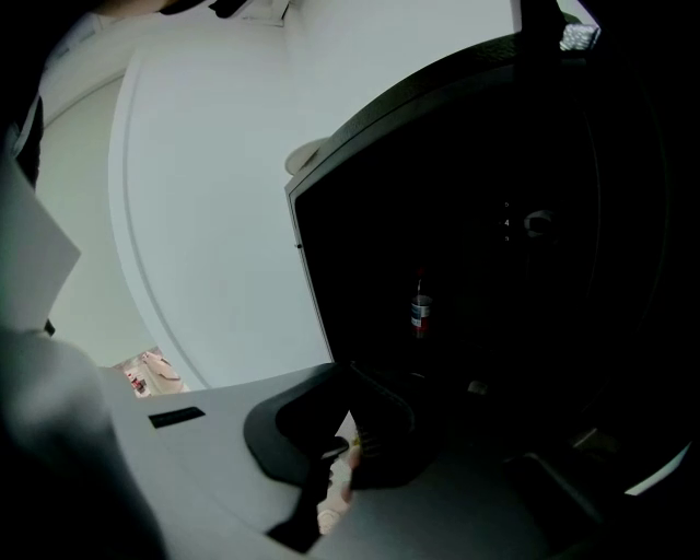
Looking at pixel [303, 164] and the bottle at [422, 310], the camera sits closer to pixel [303, 164].
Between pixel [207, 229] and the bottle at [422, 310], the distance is 85.2 cm.
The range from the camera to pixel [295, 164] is 19.2 cm.
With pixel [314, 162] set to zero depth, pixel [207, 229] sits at 37.5 cm.
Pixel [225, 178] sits 53.4 cm from the camera.
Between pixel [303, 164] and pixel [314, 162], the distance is 3.5 cm.
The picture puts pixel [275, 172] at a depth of 63.3 cm.
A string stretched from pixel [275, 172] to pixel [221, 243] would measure 39.4 cm.
